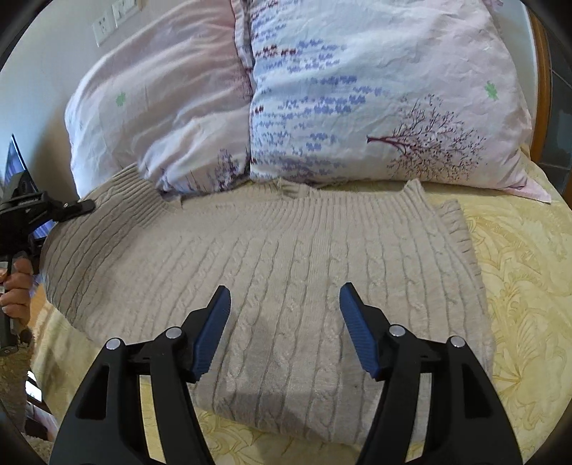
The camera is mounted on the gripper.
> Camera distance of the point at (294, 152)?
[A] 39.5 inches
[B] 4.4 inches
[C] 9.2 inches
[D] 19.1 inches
[C]
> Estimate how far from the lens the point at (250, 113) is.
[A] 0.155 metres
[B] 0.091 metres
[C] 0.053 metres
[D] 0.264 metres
[D]
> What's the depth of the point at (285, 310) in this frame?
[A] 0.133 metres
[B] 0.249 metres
[A]
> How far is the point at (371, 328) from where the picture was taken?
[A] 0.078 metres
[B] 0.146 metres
[A]
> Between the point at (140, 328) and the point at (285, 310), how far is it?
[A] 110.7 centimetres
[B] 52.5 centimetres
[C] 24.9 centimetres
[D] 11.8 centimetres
[D]
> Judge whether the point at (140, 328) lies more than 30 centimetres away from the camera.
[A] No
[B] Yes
[A]
